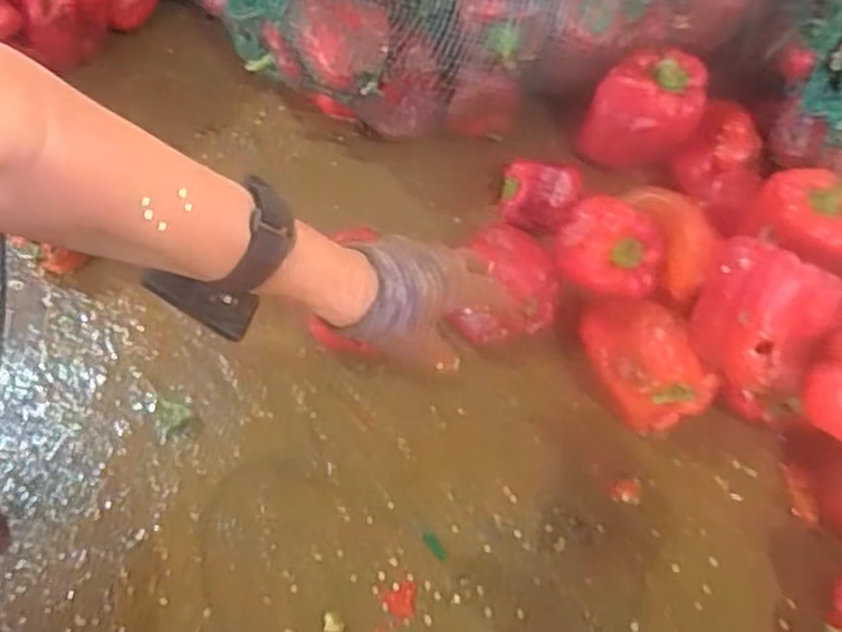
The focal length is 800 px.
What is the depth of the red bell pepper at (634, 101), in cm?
80.3
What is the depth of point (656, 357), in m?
0.635
